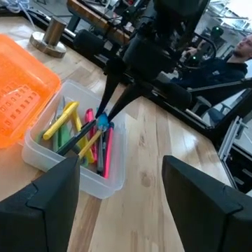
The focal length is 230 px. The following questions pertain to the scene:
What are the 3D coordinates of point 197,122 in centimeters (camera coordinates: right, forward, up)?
(23.8, 79.0, 1.3)

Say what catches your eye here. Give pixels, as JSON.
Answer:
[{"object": "person", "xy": [243, 52]}]

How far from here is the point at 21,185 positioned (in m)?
0.235

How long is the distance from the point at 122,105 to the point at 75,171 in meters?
0.260

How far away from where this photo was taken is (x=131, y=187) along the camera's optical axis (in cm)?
34.5

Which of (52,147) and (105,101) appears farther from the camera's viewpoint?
(105,101)

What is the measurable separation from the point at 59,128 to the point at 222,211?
291 millimetres

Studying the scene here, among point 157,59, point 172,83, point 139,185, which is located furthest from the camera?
point 139,185

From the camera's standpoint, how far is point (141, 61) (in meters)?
0.279

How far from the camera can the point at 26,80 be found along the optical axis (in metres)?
0.388

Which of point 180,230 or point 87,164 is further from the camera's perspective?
point 87,164

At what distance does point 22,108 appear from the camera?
32.6 centimetres

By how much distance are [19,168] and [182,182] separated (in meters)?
0.220

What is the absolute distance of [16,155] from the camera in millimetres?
261

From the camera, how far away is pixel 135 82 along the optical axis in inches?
12.86

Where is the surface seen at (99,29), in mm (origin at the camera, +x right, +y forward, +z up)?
(-217, 1781, 760)

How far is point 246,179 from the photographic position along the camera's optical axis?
32.83 inches

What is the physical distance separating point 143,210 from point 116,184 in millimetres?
74
